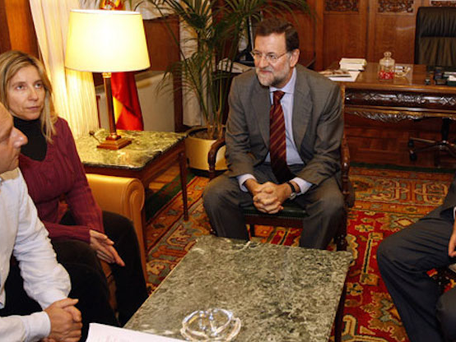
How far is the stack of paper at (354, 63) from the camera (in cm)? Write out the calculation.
Opposite edges: (338, 63), (366, 64)
Actual size ≈ 22.6 cm
Size in pixels = √((366 − 338)² + (64 − 63)²) = 28 px
Focal length ≈ 540 px
Distance = focal length × actual size ÷ size in pixels = 540 × 22.6 ÷ 28 = 435.9 cm
